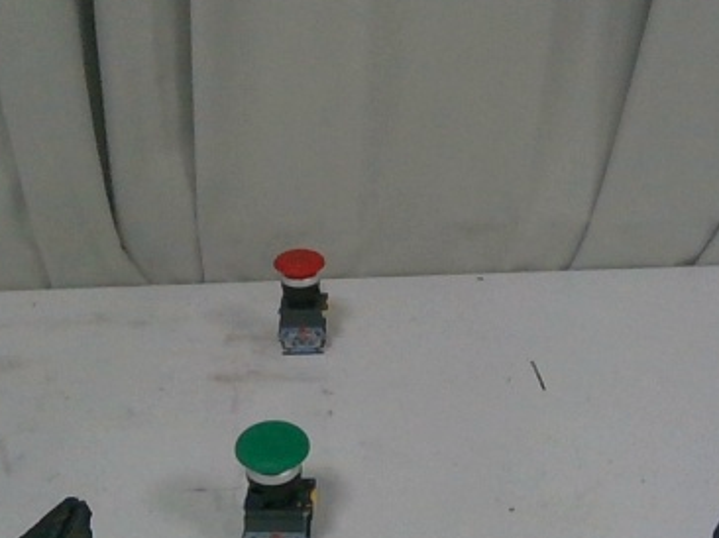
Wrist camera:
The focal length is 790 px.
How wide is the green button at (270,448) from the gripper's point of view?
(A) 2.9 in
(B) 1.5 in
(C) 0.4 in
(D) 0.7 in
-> B
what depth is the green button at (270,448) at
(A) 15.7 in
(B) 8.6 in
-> A
